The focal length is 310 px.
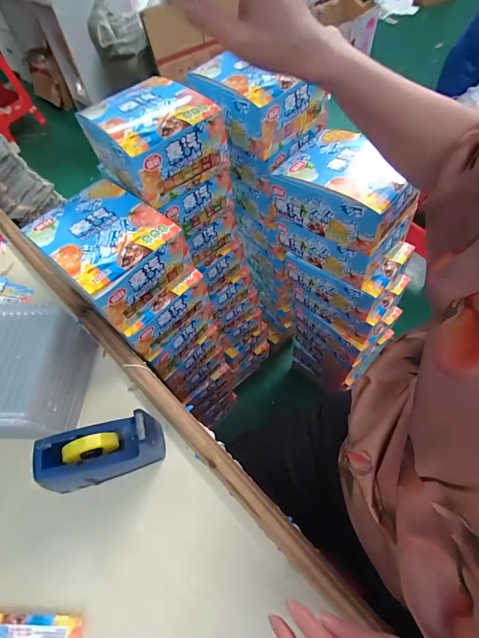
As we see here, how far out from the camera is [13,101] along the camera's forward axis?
1.90 m

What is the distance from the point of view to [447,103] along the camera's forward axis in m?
0.30

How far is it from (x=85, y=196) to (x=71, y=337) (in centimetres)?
22.0

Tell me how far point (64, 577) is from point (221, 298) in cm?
52.0

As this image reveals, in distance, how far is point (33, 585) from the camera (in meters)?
0.35

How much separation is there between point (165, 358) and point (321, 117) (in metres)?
0.51

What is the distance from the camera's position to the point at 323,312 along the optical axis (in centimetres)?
73.7

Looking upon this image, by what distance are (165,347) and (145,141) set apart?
1.034ft

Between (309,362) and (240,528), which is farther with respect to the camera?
(309,362)

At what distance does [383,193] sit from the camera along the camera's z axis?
459mm

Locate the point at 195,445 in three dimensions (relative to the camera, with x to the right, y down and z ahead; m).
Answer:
(-0.060, 0.168, 0.417)

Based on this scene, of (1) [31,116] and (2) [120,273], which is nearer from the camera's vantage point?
(2) [120,273]

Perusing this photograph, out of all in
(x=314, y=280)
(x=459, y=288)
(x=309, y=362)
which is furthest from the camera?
(x=309, y=362)

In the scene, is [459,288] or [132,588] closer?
[459,288]

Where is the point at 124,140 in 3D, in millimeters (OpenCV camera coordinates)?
(-155, -240, 414)

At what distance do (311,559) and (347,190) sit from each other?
47.6cm

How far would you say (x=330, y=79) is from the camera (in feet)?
0.91

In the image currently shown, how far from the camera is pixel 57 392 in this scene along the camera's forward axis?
15.77 inches

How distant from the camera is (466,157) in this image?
0.977ft

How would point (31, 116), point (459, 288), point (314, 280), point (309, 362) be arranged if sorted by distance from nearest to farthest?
point (459, 288)
point (314, 280)
point (309, 362)
point (31, 116)

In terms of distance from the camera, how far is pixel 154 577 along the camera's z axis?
1.167 ft

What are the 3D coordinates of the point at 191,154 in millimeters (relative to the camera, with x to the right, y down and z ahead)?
(-70, -239, 450)

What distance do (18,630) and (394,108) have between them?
2.135 feet
